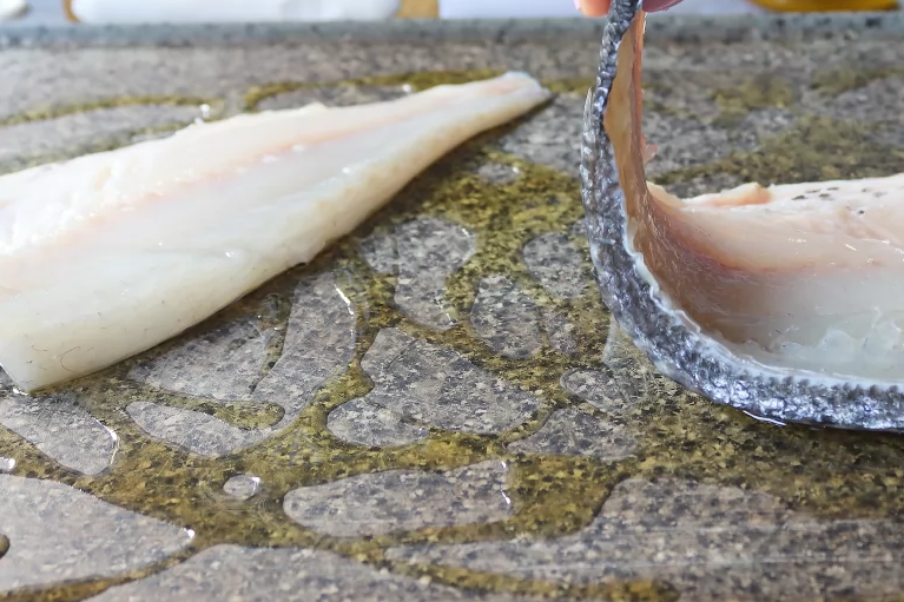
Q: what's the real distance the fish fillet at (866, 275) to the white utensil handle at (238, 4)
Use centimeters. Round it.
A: 26 centimeters
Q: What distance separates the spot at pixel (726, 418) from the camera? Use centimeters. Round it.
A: 45 centimeters
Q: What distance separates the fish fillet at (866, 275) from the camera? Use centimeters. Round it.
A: 47 centimeters
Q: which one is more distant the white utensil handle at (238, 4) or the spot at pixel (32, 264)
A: the white utensil handle at (238, 4)
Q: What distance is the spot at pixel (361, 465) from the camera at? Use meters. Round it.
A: 0.44 meters
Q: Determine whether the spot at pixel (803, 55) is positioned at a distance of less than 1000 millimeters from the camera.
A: yes
